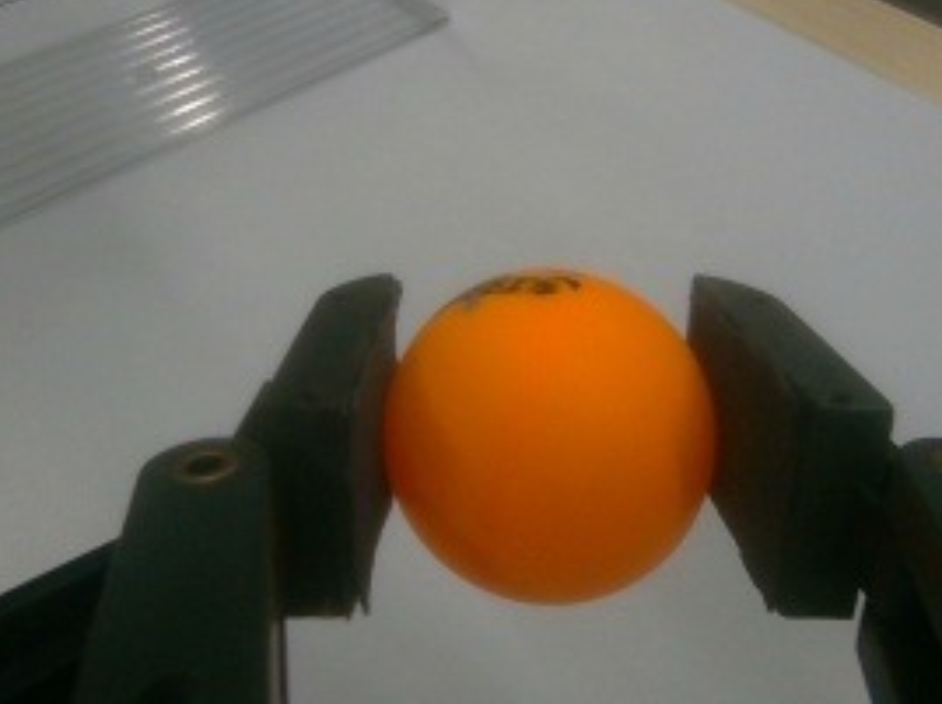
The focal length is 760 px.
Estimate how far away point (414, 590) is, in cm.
18.5
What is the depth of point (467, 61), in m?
0.324
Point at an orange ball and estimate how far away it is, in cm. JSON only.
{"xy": [551, 411], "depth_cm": 7.2}
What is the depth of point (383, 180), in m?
0.277
